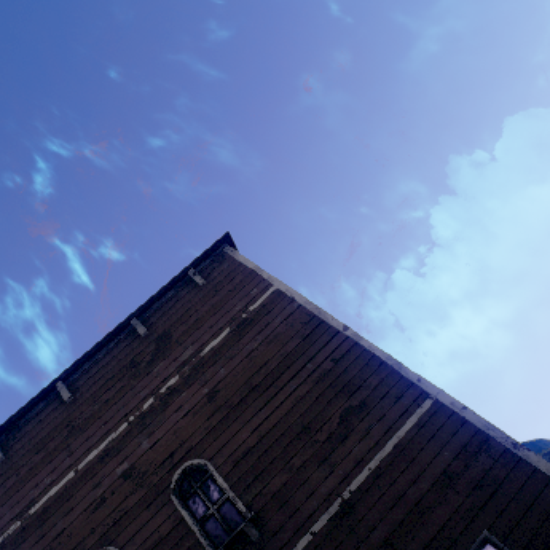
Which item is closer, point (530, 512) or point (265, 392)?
point (530, 512)

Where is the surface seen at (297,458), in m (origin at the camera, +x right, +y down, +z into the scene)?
(0.34, 3.11, 8.83)

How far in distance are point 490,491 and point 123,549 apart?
231 inches

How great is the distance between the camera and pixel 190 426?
31.9 ft

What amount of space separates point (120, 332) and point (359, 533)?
21.7 ft

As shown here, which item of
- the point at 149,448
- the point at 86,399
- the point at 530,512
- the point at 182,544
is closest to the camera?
the point at 530,512

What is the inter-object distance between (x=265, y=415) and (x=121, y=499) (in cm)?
298

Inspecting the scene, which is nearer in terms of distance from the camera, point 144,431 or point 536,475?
point 536,475

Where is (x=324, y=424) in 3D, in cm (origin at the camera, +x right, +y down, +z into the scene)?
(82, 261, 908)

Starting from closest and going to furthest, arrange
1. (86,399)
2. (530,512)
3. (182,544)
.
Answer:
(530,512)
(182,544)
(86,399)

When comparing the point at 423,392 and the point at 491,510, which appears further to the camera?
the point at 423,392

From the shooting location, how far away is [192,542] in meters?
8.38

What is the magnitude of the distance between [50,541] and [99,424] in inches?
85.2

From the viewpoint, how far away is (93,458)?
9856 millimetres

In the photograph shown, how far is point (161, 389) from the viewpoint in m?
10.4

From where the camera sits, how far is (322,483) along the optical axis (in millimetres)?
8466

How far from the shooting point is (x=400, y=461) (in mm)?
8378

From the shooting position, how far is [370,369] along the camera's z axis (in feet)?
31.2

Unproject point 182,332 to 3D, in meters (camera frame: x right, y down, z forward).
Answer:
(-2.08, 1.32, 11.25)

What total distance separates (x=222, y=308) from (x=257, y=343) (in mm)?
1361

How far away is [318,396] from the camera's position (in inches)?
371

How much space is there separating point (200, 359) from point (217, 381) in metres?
0.73

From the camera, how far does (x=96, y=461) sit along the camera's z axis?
9.80 meters
